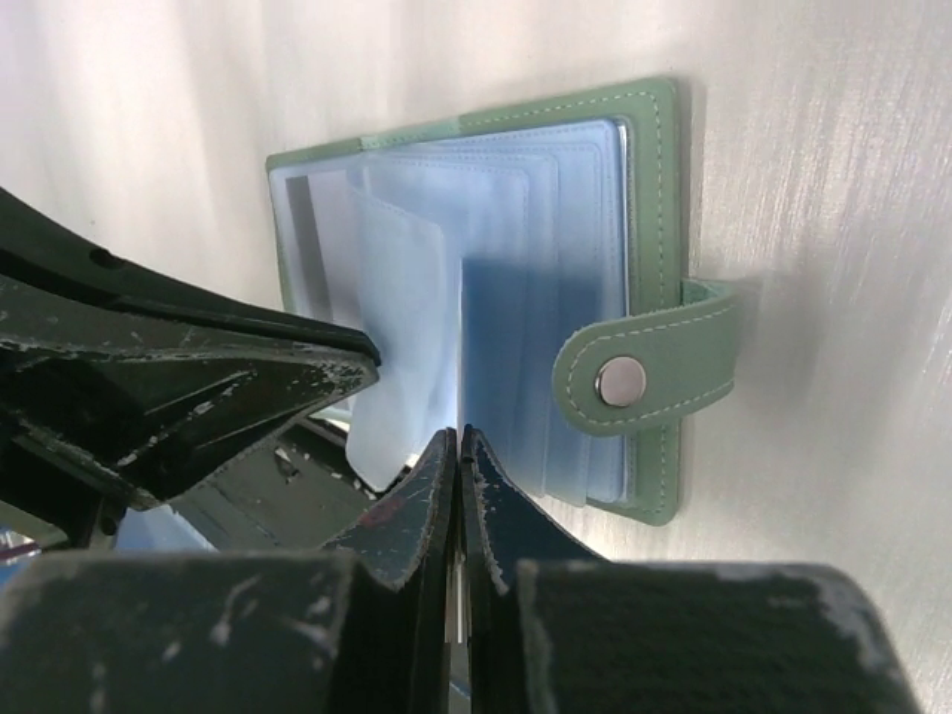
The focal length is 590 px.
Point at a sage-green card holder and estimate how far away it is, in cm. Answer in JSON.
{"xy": [583, 412], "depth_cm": 10.3}
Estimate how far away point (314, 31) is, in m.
0.186
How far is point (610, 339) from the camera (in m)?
0.101
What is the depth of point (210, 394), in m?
0.172
